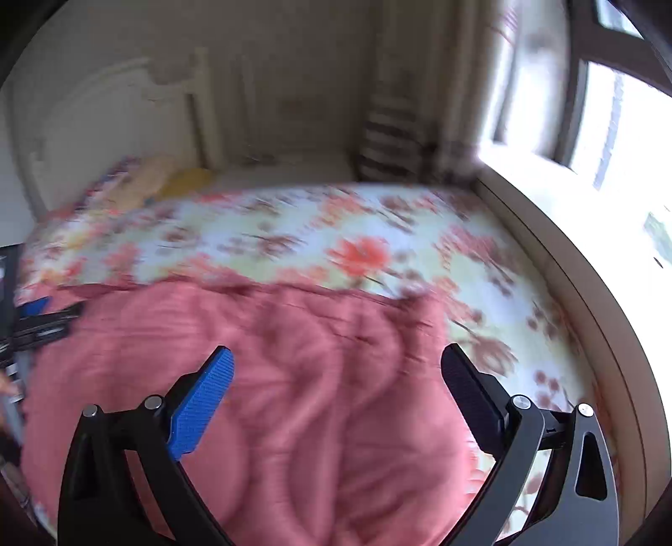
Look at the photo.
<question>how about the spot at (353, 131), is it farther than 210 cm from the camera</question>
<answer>No.</answer>
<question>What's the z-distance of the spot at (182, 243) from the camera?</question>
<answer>32.9 cm.</answer>
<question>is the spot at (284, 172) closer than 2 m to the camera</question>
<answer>Yes.</answer>
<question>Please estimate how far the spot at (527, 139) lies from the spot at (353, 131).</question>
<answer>70.0 cm.</answer>
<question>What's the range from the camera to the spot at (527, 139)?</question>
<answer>50.9 cm.</answer>
